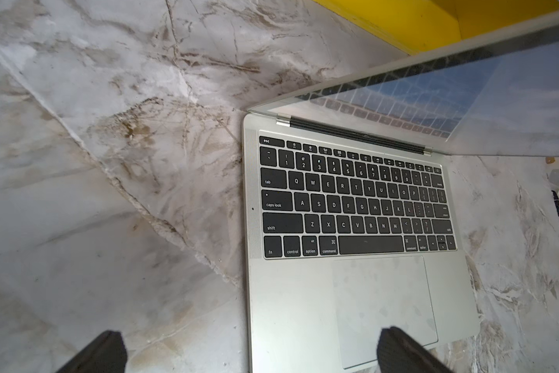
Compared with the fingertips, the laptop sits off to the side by 10.1 centimetres to the right.
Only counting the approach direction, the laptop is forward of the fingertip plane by 13.6 centimetres.
